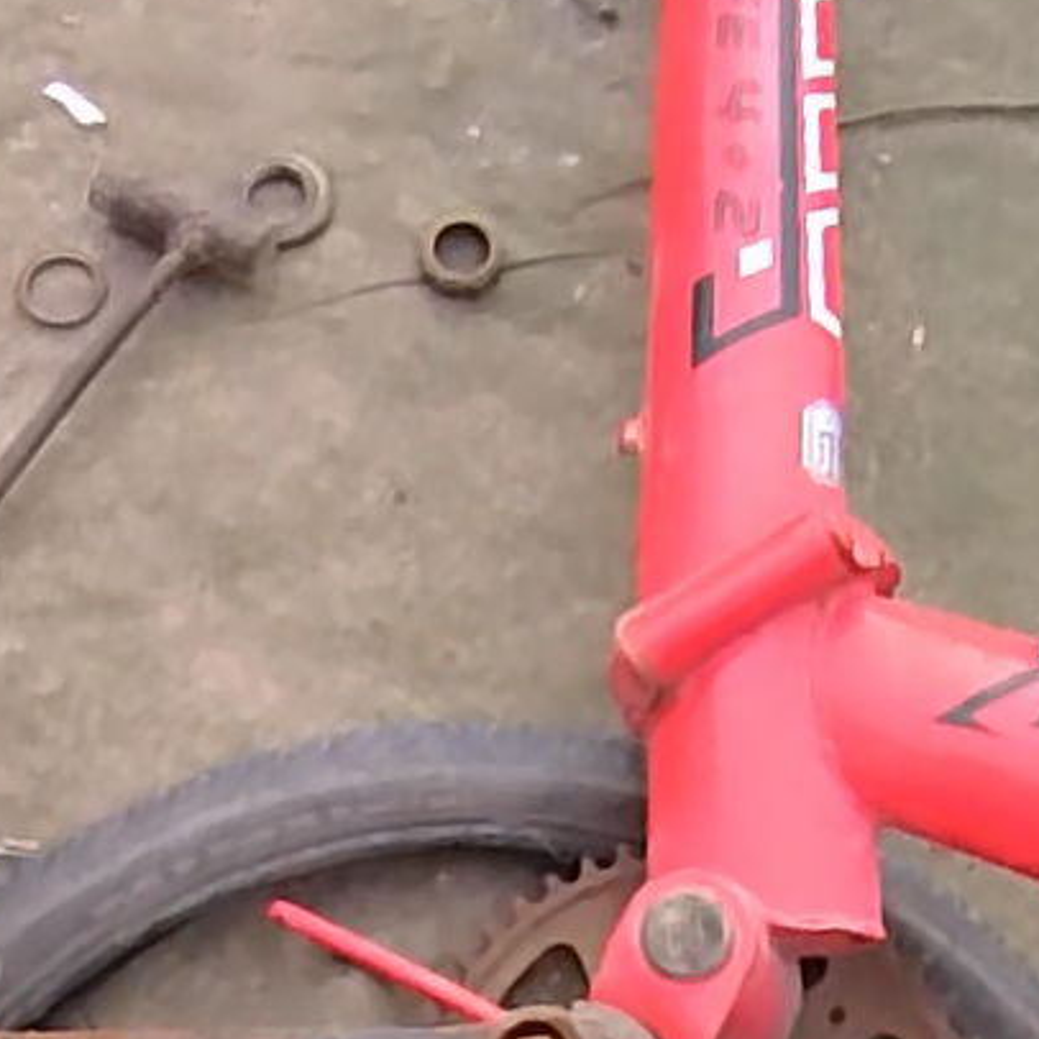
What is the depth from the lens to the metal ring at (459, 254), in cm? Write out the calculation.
Edges: (461, 216), (461, 301)
Physical span across the view ≈ 3.4 cm
Span in the image = 301 − 216 = 85 px
Focal length ≈ 1670 px
Depth = focal length × physical span / span in the image = 1670 × 3.4 / 85 = 66.8 cm
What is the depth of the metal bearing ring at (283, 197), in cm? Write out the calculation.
Edges: (288, 154), (288, 252)
Physical span across the view ≈ 4.0 cm
Span in the image = 252 − 154 = 98 px
Depth = focal length × physical span / span in the image = 1670 × 4.0 / 98 = 68.2 cm
